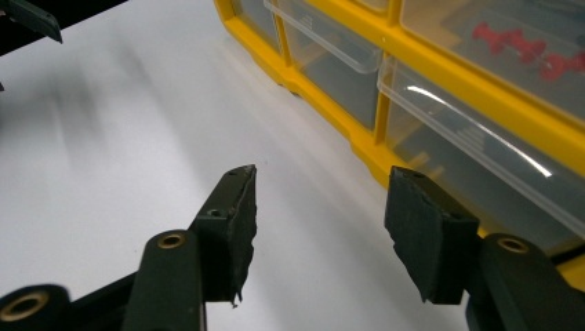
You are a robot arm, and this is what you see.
[request] how far away is pixel (177,244) from the camera in this shot
[reply] 6.6 cm
[request] Compute the depth of pixel (403,185) in camera coordinates.
[reply] 9.2 cm
[request] Pixel (542,188) further away than pixel (469,283)? Yes or no?
[reply] yes
[request] I'd like the distance from the camera to pixel (418,102).
[reply] 14.8 cm
[request] Guess how far pixel (229,138) is from the lens.
[reply] 28.4 cm
[request] Range to pixel (479,255)?
[reply] 7.0 cm
